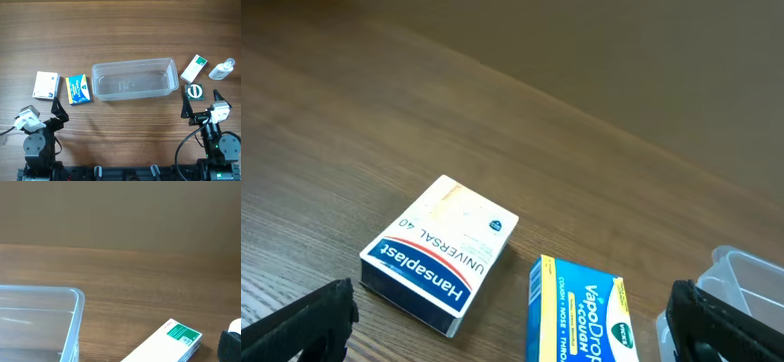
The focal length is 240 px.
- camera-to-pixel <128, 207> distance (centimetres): 58.2
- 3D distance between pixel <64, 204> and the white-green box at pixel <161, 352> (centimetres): 44.1
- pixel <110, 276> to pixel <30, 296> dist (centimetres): 24.7
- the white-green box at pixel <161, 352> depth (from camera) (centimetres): 30.4
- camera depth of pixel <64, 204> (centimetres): 59.0
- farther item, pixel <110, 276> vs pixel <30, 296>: pixel <110, 276>
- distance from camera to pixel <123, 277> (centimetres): 51.1
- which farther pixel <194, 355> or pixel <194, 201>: pixel <194, 201>
